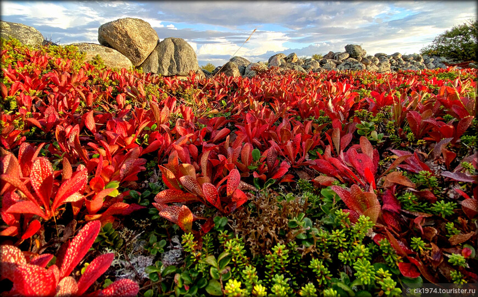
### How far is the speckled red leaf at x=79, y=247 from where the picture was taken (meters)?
Roughly 0.147 m from the viewpoint.

